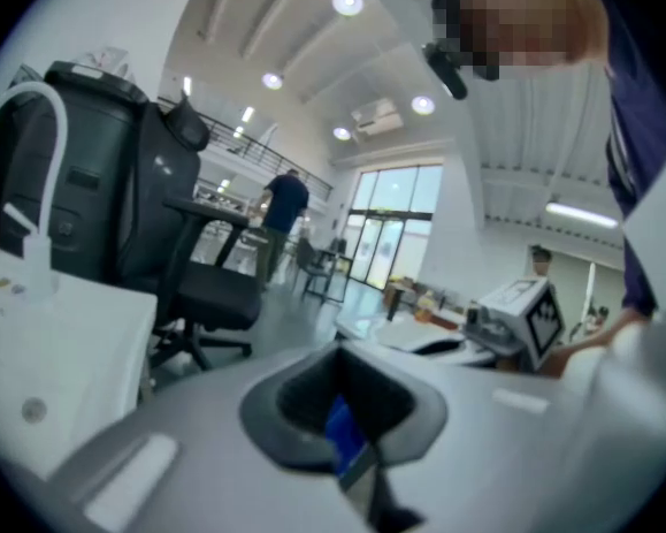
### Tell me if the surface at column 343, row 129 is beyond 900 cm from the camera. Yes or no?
No.

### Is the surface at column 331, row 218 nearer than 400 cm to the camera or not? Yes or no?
No.

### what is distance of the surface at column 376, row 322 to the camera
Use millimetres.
731 mm.

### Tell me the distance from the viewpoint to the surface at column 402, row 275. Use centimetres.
430.2 cm.

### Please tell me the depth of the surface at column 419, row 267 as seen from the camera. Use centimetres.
402.9 cm.

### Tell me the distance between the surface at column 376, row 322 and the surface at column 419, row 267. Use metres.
3.837 m.

